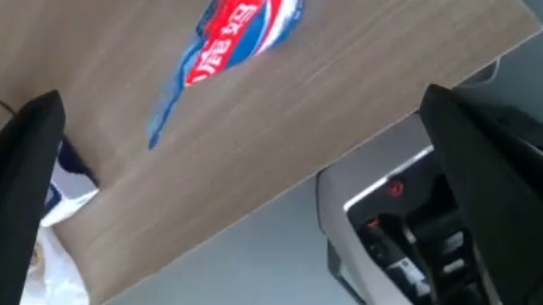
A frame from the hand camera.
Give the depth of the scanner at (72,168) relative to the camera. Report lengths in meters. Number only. 0.598
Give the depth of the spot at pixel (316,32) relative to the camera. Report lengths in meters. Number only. 0.399
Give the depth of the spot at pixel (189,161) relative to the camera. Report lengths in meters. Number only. 0.508
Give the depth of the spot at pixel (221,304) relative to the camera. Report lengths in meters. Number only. 1.575
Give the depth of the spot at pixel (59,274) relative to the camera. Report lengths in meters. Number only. 0.655
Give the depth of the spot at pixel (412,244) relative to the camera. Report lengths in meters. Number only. 1.058
